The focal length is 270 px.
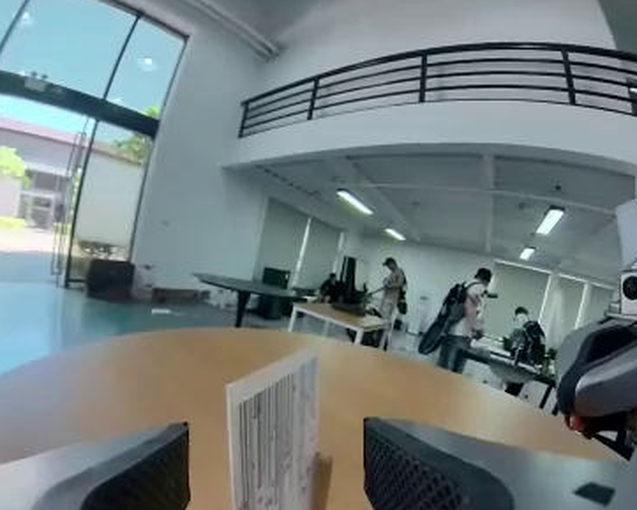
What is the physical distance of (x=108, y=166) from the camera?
2.910 metres

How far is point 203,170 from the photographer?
3.837 m

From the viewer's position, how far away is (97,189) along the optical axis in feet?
9.328

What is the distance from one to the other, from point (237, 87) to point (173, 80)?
1.049m

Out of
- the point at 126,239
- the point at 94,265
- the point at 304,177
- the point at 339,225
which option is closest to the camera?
the point at 94,265

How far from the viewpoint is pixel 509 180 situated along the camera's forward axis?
2905 millimetres

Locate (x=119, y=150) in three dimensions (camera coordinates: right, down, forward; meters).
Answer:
(-2.646, -1.542, 2.987)

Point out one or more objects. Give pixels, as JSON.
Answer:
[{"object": "card", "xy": [274, 445]}]

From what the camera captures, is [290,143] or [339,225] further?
[339,225]

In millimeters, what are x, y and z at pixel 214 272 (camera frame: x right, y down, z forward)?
(-1719, 269, 4182)

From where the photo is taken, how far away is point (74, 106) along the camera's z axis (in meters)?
2.374

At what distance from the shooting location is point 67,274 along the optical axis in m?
2.588

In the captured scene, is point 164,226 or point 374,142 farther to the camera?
point 164,226

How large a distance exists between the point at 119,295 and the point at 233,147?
2.824 metres

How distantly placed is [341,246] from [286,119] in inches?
138.90

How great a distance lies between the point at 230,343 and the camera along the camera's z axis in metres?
0.472

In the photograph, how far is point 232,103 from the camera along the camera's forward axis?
400.2 centimetres

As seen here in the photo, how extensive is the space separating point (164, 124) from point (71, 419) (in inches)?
164.92
